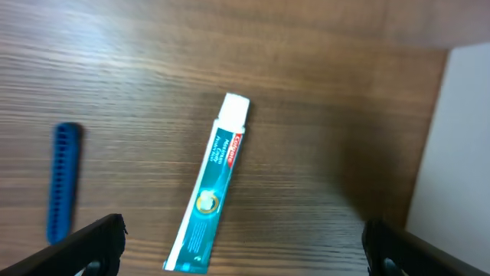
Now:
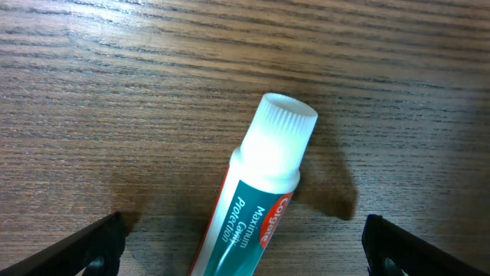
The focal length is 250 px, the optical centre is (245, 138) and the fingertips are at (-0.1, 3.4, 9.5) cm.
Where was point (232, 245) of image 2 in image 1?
[214, 162]
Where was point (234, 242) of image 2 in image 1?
[215, 160]
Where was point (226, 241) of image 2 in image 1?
[211, 161]
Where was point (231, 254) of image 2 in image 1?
[214, 169]
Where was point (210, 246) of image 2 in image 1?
[204, 166]
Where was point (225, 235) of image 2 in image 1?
[211, 157]
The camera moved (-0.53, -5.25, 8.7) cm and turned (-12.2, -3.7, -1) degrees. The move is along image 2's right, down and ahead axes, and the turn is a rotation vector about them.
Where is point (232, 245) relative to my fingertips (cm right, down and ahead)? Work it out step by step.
In image 1: (214, 162)
Lens distortion: small
Corrected for the turn = (214, 162) rotated by (12.2, 3.7, 1) degrees = (230, 108)
Shift in y = 108 - 245 = -137 px
Pixels from centre = 108 - 138 = -30 px
Depth = (focal length * move down - pixels from centre * move ahead) / shift = (250 * (-5.25) - (-30) * 8.7) / (-137) = (-1312.5 - (-261)) / (-137) = -1051.5 / (-137) = 7.7 cm
Right of the camera = (x - centre x) * depth / focal length = (232 - 245) * 7.7 / 250 = -0.4 cm
Down from the camera = (y - centre y) * depth / focal length = (245 - 138) * 7.7 / 250 = 3.3 cm
Offset = (right, down, depth) - fingertips = (-0.4, 3.3, 7.7) - (-0.1, 3.4, 9.5) = (-0.3, -0.1, -1.8) cm
Would closing now pinch that exact spot? yes
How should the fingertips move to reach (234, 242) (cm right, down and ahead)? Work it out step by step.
In image 1: (215, 160)
Lens distortion: small
Corrected for the turn = (215, 160) rotated by (12.2, 3.7, 1) degrees = (231, 106)
Shift in y = 106 - 242 = -136 px
Pixels from centre = 106 - 138 = -32 px
Depth = (focal length * move down - pixels from centre * move ahead) / shift = (250 * (-5.25) - (-32) * 8.7) / (-136) = (-1312.5 - (-278.4)) / (-136) = -1034.1 / (-136) = 7.6 cm
Right of the camera = (x - centre x) * depth / focal length = (234 - 245) * 7.6 / 250 = -0.3 cm
Down from the camera = (y - centre y) * depth / focal length = (242 - 138) * 7.6 / 250 = 3.2 cm
Offset = (right, down, depth) - fingertips = (-0.3, 3.2, 7.6) - (-0.1, 3.4, 9.5) = (-0.2, -0.2, -1.9) cm
Would closing now pinch that exact spot? maybe
